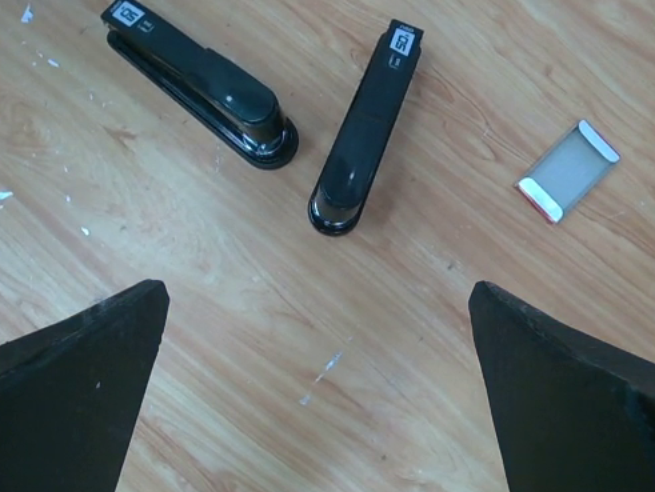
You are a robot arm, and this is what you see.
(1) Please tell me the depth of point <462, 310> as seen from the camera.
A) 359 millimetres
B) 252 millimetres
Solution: A
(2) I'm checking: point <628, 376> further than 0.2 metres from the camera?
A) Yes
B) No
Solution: B
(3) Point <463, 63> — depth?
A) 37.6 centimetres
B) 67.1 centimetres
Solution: A
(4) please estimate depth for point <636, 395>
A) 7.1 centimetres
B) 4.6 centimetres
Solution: A
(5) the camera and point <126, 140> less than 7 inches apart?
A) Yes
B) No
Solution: B
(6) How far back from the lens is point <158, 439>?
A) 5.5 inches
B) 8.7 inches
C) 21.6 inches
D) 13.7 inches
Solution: D
